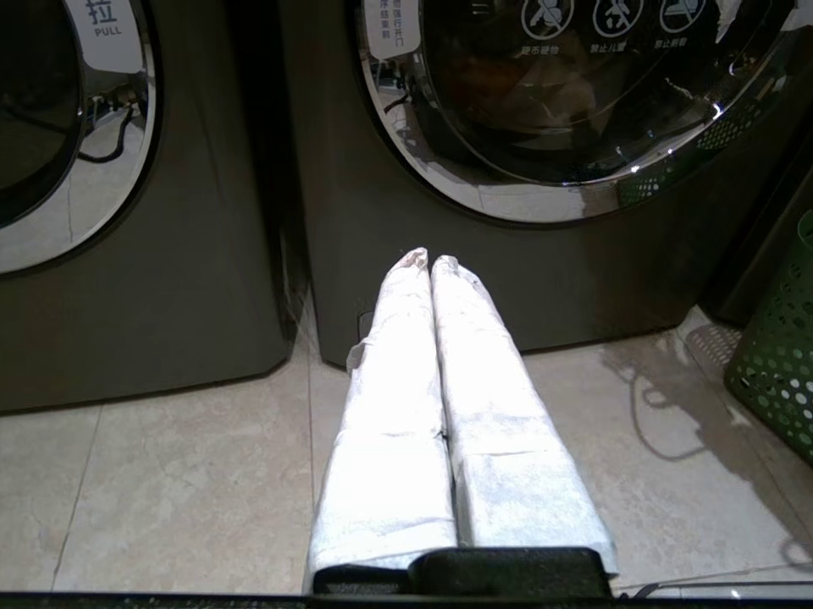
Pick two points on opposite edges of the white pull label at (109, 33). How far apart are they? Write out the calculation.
Real size: about 5.5 cm
Edges: (79, 41), (136, 27)
Apparent size = sqrt((136 - 79)^2 + (41 - 27)^2) = 59 px
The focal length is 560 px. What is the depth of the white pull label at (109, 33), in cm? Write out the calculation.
Distance from the camera = focal length * real size / apparent size = 560 * 5.5 / 59 = 52.2 cm
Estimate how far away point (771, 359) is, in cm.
80.0
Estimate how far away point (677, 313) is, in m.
0.96
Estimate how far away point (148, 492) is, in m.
0.81
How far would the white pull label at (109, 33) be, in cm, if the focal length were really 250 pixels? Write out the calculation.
Distance from the camera = focal length * real size / apparent size = 250 * 5.5 / 59 = 23.3 cm
